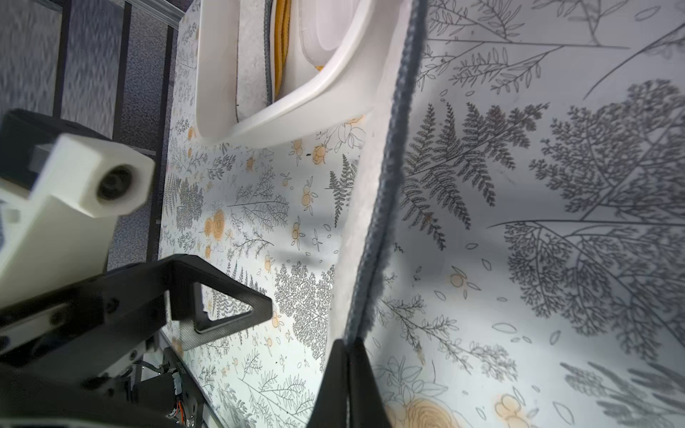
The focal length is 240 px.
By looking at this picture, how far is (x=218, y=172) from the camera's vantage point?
38.9 cm

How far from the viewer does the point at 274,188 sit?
281 millimetres

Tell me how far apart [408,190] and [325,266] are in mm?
100

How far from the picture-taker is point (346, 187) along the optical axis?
21.0 centimetres

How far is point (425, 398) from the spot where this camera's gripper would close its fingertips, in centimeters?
9.7

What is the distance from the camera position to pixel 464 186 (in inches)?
5.80

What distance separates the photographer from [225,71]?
0.284 meters

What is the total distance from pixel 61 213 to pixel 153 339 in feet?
0.339

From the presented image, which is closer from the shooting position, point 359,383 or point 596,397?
point 359,383

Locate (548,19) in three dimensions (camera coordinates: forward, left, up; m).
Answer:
(0.126, -0.107, 0.097)

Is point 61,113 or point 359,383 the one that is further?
point 61,113

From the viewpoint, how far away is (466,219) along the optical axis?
0.145 m

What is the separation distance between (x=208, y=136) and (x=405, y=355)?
0.267m

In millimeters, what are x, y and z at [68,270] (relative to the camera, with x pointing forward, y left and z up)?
(121, 141, -26)

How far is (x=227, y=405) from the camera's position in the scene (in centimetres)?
32.1

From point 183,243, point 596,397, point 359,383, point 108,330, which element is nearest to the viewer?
point 359,383

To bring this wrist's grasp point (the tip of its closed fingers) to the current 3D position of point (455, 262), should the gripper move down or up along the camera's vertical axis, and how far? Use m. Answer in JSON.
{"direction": "up", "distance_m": 0.024}

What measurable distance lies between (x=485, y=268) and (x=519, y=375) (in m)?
0.052

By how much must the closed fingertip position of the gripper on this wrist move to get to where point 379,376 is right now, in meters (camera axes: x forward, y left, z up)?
(0.082, -0.024, -0.060)

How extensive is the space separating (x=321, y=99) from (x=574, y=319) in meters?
0.176

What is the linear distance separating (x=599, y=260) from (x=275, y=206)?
260 millimetres

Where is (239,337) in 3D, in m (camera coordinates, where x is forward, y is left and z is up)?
(0.312, 0.138, -0.148)

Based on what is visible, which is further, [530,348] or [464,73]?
[464,73]

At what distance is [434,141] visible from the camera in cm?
16.2

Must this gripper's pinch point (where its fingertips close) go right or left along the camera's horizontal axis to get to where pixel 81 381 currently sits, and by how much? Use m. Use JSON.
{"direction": "left", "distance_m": 0.130}

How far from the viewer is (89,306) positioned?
0.124 metres

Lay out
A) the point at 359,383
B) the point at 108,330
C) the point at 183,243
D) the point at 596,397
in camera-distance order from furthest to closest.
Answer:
the point at 183,243, the point at 108,330, the point at 596,397, the point at 359,383
